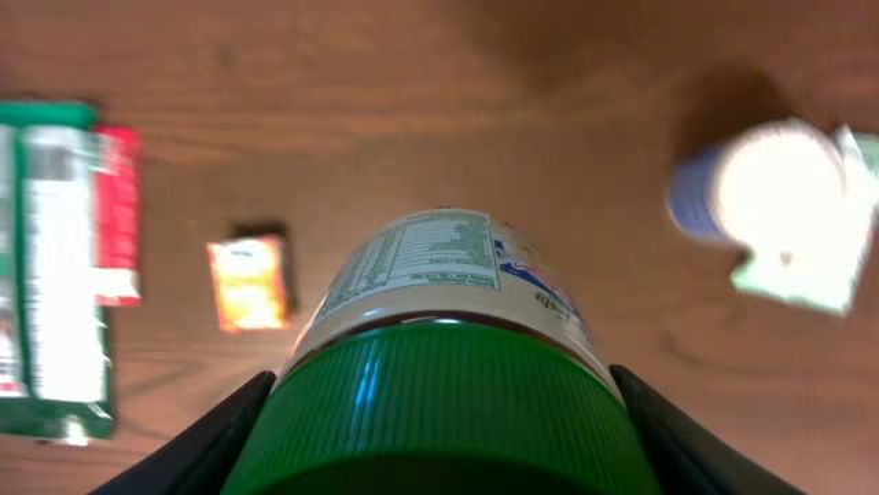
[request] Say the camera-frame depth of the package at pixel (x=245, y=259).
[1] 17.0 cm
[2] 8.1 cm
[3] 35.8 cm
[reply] 3
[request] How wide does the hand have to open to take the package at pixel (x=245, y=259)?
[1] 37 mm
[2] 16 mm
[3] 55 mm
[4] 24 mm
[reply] 3
